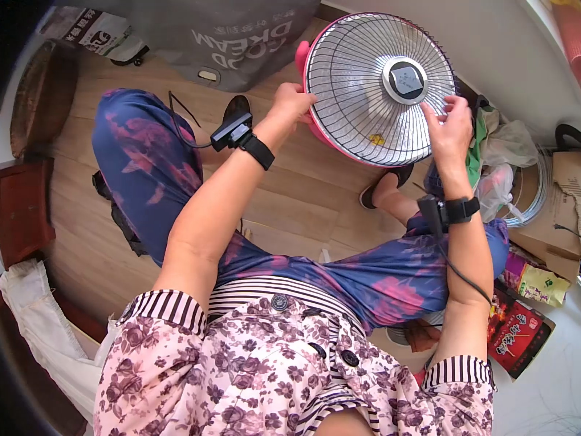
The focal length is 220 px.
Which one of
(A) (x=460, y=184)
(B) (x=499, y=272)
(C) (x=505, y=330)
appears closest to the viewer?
(A) (x=460, y=184)

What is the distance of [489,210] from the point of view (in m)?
0.49

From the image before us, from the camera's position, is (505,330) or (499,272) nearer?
(499,272)

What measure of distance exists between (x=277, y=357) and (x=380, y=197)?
566mm

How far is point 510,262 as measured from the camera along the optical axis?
67.4cm

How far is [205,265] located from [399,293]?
1.081ft

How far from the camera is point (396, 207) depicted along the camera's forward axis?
568 mm

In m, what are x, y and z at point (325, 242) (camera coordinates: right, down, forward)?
(0.123, 0.089, 0.795)

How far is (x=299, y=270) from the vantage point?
15.18 inches

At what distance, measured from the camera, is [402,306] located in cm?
35.9

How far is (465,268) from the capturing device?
25.3 cm

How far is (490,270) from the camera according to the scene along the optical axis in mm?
241

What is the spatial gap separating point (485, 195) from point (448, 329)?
0.52 meters

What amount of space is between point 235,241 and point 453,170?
371 millimetres

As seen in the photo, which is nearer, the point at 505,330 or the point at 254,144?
the point at 254,144

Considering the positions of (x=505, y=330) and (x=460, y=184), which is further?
(x=505, y=330)

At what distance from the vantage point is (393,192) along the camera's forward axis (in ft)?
1.96

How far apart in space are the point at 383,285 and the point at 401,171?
429 mm

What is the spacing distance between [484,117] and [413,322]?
75.4 cm

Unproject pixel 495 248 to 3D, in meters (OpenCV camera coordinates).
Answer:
(0.365, 0.057, 0.274)

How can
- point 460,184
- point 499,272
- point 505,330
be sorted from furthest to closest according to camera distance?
point 505,330 > point 499,272 > point 460,184

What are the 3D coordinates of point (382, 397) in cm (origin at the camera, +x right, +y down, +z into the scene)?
(8.4, 18.2, 15.6)

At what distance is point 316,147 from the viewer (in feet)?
2.34
